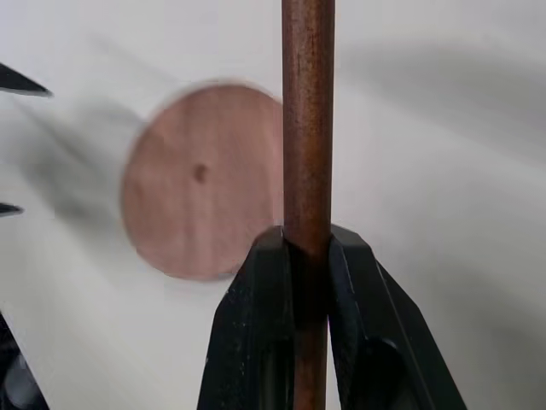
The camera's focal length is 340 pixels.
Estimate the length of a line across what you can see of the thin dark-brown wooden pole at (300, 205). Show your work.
True span ≈ 1.1 cm
Opposite edges: (284, 205), (330, 205)
Span in the image = 330 − 284 = 46 px
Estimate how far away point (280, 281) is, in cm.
6.7
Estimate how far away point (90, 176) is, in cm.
27.9
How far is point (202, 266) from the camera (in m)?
0.214
